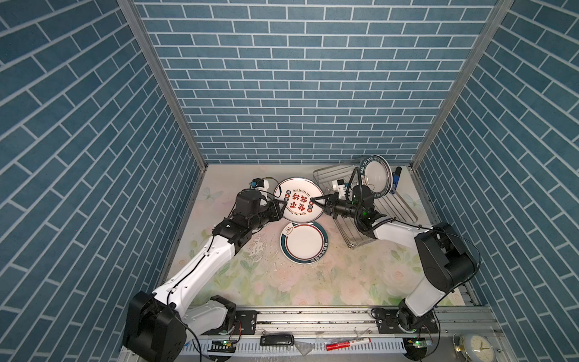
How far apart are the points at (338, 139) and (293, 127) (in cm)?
23.6
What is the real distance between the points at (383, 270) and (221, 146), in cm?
96.4
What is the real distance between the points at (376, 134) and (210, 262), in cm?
95.7
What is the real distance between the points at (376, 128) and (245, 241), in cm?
84.0
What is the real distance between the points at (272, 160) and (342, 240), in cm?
59.3
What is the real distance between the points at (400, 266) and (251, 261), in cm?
59.7
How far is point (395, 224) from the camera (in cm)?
61.5
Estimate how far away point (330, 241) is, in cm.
94.6
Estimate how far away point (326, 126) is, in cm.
108.0
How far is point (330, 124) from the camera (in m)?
1.070
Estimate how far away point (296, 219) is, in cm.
78.1
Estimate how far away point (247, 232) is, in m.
0.590
